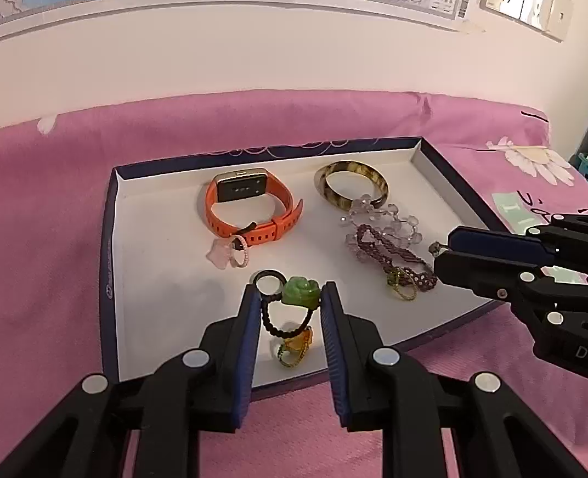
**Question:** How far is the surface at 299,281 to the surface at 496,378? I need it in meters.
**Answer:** 0.079 m or so.

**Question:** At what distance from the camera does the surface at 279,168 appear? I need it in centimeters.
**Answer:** I'd estimate 28.7 cm.

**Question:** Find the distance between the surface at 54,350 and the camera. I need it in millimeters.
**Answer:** 162 mm from the camera.

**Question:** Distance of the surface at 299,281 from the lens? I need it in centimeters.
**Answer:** I'd estimate 12.8 cm.

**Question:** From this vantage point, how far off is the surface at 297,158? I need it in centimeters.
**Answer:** Somewhere near 28.9 cm.

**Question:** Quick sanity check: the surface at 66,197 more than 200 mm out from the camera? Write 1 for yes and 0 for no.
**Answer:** 1

